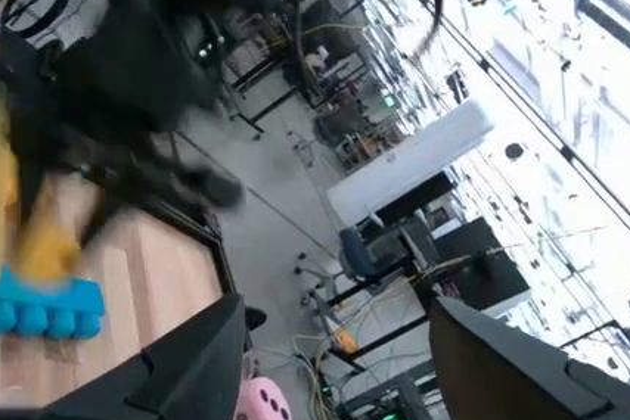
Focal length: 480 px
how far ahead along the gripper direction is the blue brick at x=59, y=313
approximately 30.6 centimetres
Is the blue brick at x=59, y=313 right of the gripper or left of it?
left
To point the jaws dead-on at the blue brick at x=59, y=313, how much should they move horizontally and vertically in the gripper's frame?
23.5 centimetres left, 17.7 centimetres down
